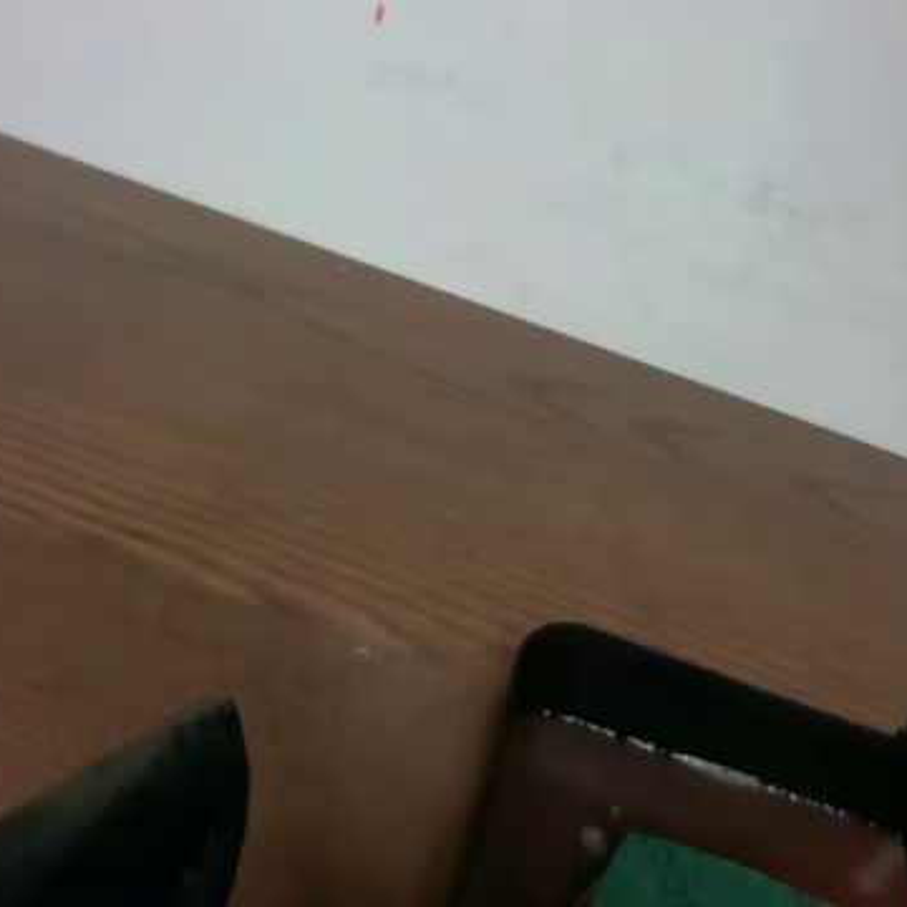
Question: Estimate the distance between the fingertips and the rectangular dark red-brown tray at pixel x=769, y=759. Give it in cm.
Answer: 24.5

